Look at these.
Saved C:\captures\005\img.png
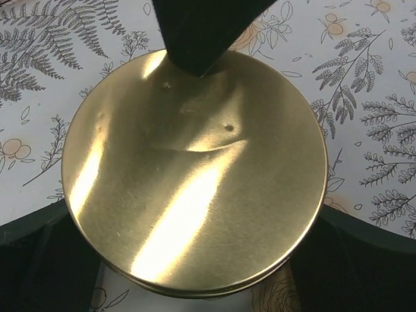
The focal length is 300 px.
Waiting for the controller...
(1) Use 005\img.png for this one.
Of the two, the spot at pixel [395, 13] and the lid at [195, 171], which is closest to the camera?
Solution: the lid at [195, 171]
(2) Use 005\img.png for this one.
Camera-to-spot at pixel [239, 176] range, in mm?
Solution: approximately 88mm
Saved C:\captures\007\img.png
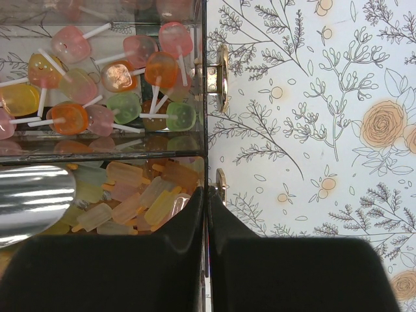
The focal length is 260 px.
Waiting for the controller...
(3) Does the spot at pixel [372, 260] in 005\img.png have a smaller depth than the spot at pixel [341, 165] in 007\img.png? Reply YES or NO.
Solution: YES
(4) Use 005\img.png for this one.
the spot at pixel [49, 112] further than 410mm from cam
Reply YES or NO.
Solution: NO
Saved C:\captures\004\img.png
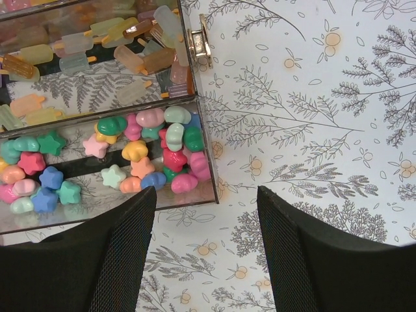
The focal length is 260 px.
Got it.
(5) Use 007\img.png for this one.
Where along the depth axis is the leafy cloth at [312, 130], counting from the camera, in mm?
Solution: approximately 207mm
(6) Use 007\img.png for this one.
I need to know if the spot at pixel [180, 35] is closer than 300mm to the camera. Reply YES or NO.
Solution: YES
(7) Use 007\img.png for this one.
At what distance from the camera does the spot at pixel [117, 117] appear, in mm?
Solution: approximately 174mm
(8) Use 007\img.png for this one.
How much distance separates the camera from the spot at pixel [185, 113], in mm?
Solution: approximately 175mm
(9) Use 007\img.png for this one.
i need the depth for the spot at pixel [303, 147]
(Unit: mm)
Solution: approximately 210mm
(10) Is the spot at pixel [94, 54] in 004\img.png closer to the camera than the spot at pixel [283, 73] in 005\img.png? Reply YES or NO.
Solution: NO
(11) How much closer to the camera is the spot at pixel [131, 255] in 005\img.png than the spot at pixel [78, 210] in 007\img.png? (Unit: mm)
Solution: 106mm
